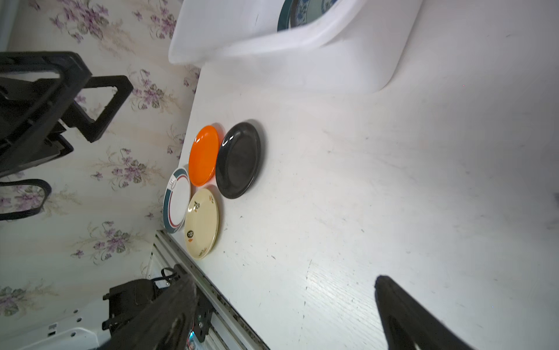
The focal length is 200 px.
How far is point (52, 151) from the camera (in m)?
0.18
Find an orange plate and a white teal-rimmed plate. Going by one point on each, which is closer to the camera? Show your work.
Orange plate: at (203, 156), depth ≈ 51.9 cm
White teal-rimmed plate: at (176, 200), depth ≈ 60.0 cm
Compare the depths: 51.9 < 60.0
Closer to the camera: orange plate
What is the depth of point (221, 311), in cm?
38.0
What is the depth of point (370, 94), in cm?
26.0
